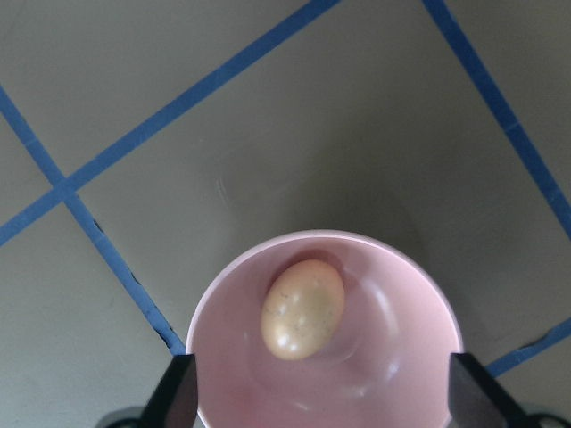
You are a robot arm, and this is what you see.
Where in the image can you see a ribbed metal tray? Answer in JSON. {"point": null}
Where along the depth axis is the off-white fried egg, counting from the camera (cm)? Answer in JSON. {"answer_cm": null}
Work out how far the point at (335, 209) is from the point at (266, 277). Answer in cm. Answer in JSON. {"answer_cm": 5.8}
